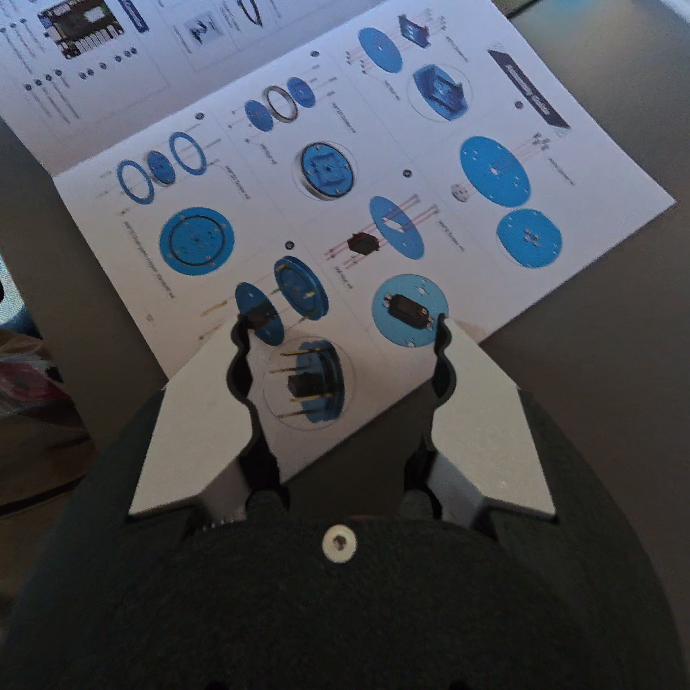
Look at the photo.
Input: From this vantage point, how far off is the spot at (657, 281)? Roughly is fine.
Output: 6 inches
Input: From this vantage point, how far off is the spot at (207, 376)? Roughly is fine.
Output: 4 inches
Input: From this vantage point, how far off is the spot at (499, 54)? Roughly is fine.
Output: 7 inches
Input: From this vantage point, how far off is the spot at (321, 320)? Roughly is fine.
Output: 6 inches
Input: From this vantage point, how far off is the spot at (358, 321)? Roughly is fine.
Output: 6 inches
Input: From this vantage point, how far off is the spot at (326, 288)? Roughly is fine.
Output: 6 inches
